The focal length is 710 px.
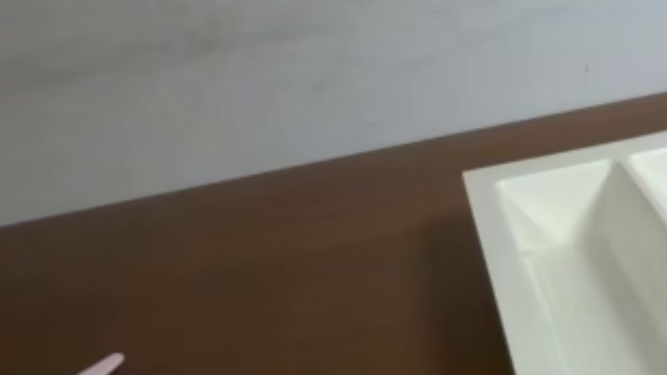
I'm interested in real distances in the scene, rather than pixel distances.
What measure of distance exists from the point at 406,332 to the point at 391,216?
0.449ft

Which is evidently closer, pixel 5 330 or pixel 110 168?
pixel 5 330

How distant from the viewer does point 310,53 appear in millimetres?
595

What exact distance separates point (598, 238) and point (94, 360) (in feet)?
1.037

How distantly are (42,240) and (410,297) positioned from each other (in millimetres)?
368

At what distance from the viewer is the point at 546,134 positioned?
0.566m

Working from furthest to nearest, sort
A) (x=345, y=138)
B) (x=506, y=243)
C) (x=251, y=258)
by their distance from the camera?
(x=345, y=138) → (x=251, y=258) → (x=506, y=243)

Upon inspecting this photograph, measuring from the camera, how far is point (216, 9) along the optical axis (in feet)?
1.925

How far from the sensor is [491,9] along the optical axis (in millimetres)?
568

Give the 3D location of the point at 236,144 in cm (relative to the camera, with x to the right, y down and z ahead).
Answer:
(-8.3, -3.6, 63.4)

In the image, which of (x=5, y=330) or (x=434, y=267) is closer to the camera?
(x=434, y=267)

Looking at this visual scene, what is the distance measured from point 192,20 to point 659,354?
43.6cm

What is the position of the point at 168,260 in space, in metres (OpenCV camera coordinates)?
(-0.121, 0.055, 0.538)

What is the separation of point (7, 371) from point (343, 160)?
0.998ft

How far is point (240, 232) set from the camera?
21.70 inches

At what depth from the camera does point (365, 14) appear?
0.578 m

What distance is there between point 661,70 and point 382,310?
34.1 cm

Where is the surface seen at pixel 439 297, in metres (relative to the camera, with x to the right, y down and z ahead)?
(0.062, 0.065, 0.408)

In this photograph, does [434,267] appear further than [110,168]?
No

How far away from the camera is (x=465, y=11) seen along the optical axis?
0.570 metres

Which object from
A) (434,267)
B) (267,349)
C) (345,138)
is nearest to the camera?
(267,349)

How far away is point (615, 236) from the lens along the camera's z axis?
392mm

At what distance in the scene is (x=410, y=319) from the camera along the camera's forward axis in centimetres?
39.6
